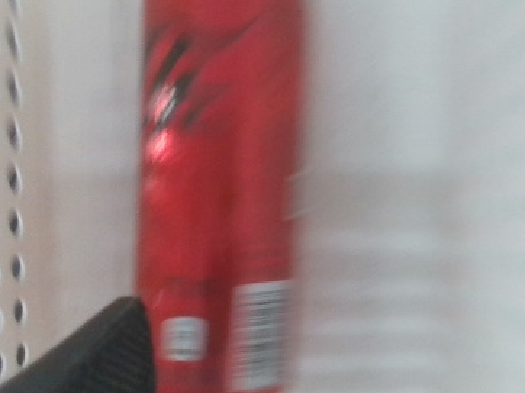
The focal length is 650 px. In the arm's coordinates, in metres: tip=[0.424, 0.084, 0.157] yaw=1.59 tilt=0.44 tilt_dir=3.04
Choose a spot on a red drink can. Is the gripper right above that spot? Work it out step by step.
Red drink can: pixel (221, 189)
Where the gripper would land: (325, 266)
Error right in the picture ≈ -0.032 m
Error up in the picture ≈ 0.031 m
Picture right, in the arm's axes = (cos(yaw), sin(yaw)) = (cos(1.59), sin(1.59)) = (-0.019, 1.000)
Picture up, in the arm's axes = (-sin(yaw), cos(yaw)) = (-1.000, -0.019)
Move = error right × picture right + error up × picture up = -0.032 × (-0.019, 1.000) + 0.031 × (-1.000, -0.019) = (-0.030, -0.033) m
New position = tip + move = (0.424, 0.084) + (-0.030, -0.033) = (0.394, 0.051) m
Distance to move = √((-0.030)² + (-0.033)²) = 0.045 m
Lined up (within 0.02 m)? 0.045 ≥ 0.02, so no
